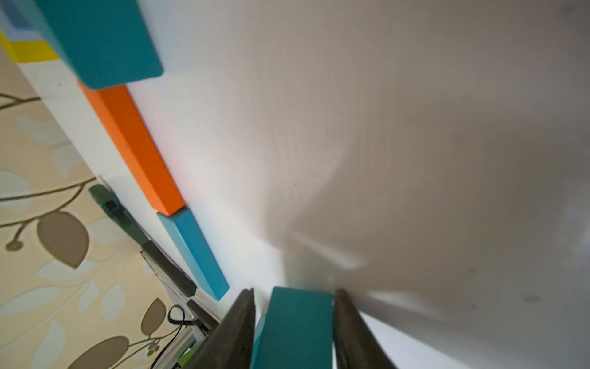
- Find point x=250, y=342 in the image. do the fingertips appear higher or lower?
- higher
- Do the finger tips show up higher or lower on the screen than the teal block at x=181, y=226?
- lower
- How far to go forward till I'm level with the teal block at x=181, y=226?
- 5.9 centimetres
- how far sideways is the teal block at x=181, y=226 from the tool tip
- 8.3 centimetres to the left
